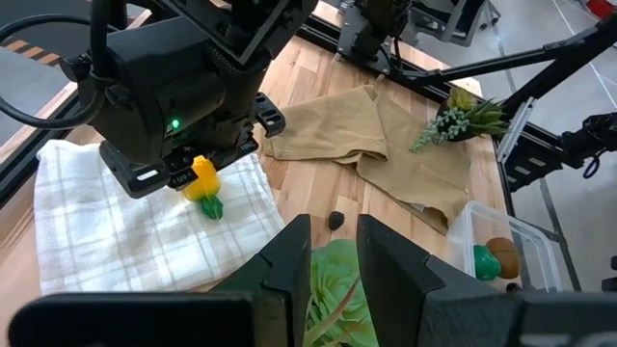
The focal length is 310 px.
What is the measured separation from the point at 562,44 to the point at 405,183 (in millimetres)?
410

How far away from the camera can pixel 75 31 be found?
5.079ft

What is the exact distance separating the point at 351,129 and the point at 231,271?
0.330m

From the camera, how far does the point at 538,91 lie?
665 mm

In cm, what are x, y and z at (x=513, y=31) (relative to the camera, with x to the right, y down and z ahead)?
(237.1, -169.5, 361.2)

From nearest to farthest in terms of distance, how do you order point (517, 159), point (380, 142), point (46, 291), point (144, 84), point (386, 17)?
point (144, 84) < point (46, 291) < point (380, 142) < point (386, 17) < point (517, 159)

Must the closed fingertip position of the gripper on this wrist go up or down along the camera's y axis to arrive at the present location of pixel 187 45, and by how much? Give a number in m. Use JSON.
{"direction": "up", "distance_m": 0.098}

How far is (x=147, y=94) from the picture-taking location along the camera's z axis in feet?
0.580

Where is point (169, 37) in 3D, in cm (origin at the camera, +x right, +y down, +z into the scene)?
(-8.4, -8.3, 18.5)

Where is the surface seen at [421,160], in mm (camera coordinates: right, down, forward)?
(216, -31, 605)

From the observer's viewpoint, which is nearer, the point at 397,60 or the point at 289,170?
the point at 289,170

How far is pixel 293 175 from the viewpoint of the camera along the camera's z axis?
47.8cm

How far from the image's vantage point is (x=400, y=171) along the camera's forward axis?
1.855 feet

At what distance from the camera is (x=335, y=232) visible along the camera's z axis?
452 mm

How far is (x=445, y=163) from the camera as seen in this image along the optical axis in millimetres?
627

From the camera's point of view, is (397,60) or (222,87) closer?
(222,87)

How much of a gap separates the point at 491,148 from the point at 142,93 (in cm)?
75.1

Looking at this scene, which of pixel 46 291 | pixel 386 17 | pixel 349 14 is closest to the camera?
pixel 46 291

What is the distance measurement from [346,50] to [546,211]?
2297mm

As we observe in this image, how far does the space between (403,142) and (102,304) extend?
0.619 meters

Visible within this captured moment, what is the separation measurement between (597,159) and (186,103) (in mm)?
987

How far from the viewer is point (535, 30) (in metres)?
3.923

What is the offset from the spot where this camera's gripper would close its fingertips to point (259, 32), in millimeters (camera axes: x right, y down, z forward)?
(-41, -107, 80)

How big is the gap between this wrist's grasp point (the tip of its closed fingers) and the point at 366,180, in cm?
42.5

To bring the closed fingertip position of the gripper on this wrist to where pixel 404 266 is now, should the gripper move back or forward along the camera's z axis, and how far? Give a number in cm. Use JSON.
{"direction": "back", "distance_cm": 4.0}

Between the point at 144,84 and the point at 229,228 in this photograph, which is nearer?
the point at 144,84

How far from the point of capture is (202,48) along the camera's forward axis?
19.4 cm
